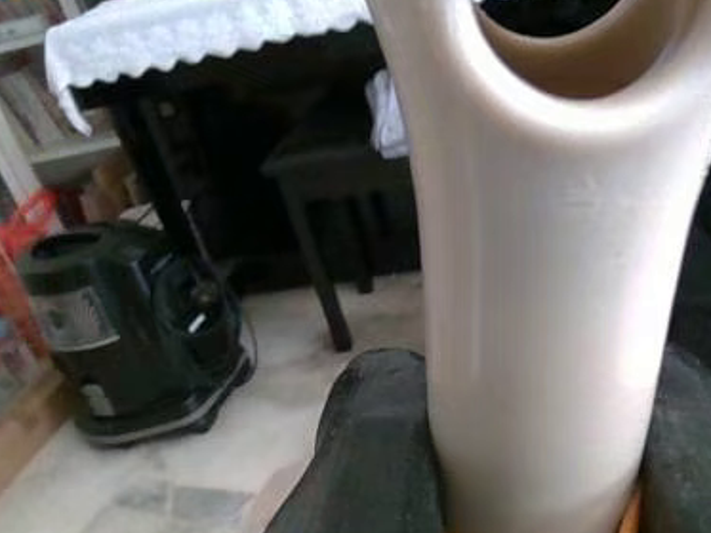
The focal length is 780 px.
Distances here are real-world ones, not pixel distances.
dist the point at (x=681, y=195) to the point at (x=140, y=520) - 1.382 m
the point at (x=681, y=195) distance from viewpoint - 0.060 m
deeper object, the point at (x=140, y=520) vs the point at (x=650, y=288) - the point at (x=140, y=520)
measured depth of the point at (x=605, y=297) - 0.059 m
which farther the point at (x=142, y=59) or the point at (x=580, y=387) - the point at (x=142, y=59)
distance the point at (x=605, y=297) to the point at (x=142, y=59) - 1.547 m
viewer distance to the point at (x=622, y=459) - 0.065 m
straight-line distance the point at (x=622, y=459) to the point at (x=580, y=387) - 0.010 m
